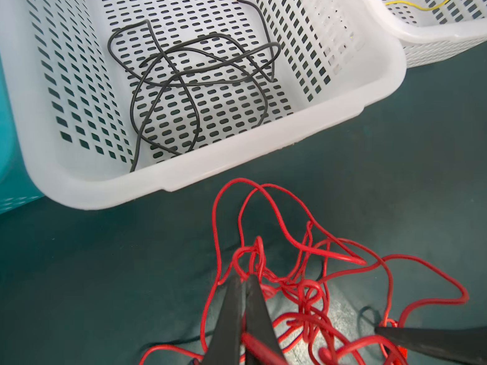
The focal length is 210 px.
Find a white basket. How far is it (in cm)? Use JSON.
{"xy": [70, 87], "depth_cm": 15.7}
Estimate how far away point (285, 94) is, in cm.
25.9
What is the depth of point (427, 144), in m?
0.271
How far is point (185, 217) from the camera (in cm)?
21.3
